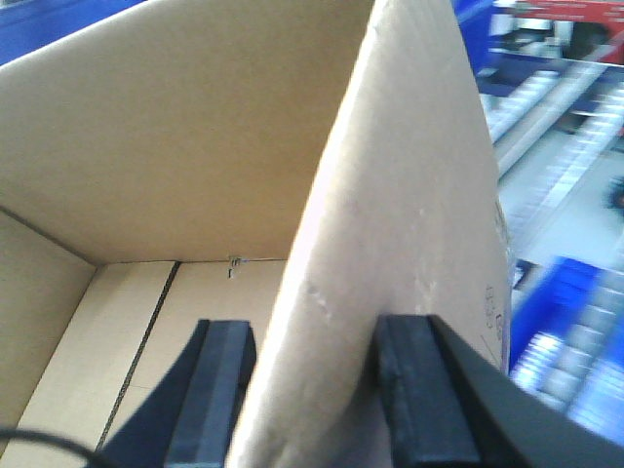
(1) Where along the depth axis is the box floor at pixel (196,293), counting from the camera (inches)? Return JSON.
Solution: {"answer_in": 15.6}
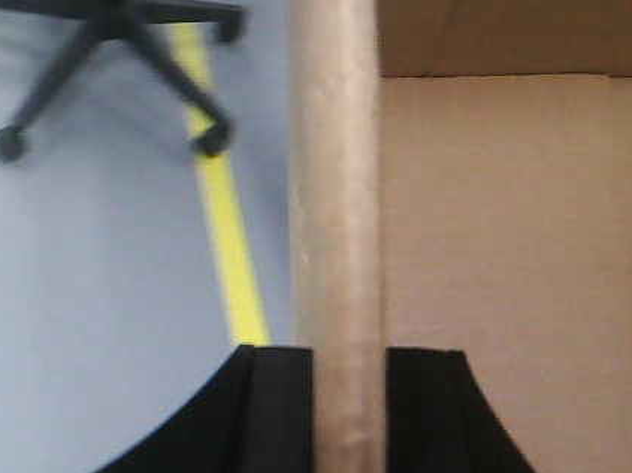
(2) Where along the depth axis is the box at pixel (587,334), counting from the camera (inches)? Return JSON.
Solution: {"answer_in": 12.1}
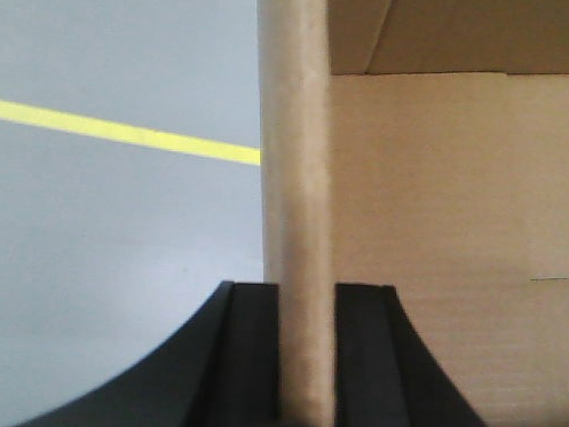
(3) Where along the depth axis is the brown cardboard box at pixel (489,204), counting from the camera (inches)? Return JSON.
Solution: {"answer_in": 12.7}
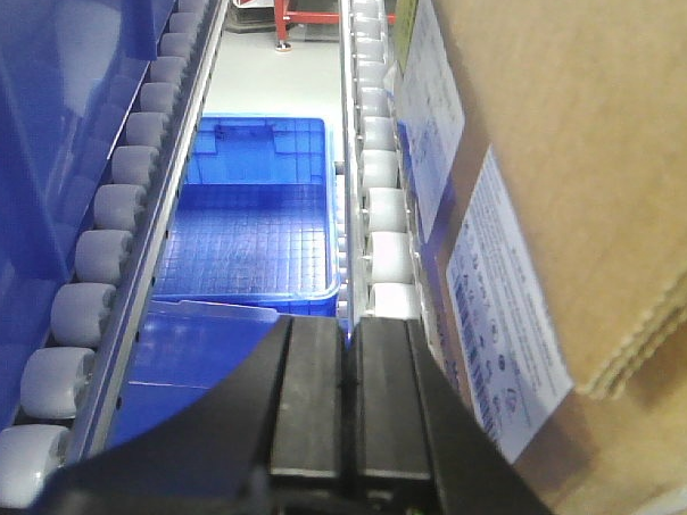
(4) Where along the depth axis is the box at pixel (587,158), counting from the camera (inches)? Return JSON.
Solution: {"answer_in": 4.5}
